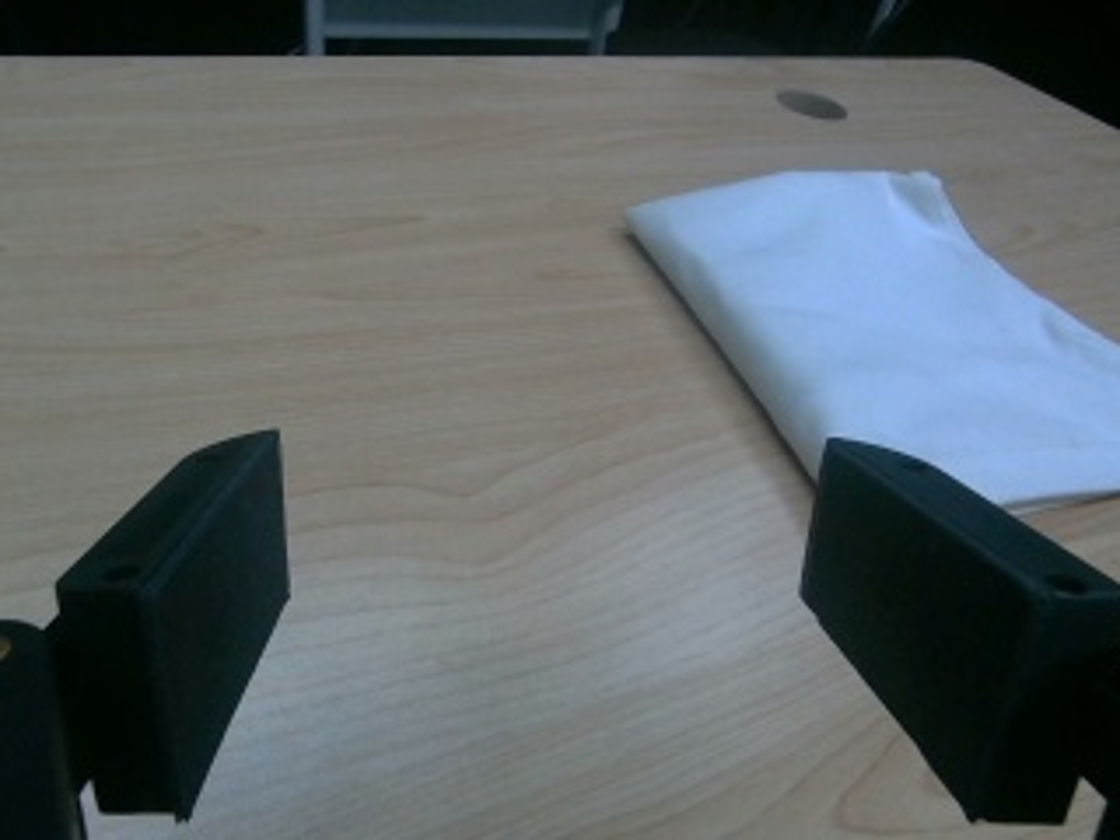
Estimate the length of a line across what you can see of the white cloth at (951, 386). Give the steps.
Real size ~ 18.6 cm
Edge pixels: (703, 190), (1087, 494)
Apparent size = sqrt((1087 - 703)**2 + (494 - 190)**2) = 490 px
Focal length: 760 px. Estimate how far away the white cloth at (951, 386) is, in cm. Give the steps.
Distance from the camera = focal length * real size / apparent size = 760 * 18.6 / 490 = 28.8 cm
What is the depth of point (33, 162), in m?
0.34
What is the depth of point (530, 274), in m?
0.33
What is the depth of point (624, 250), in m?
0.35
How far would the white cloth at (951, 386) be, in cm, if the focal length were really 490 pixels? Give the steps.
Distance from the camera = focal length * real size / apparent size = 490 * 18.6 / 490 = 18.6 cm
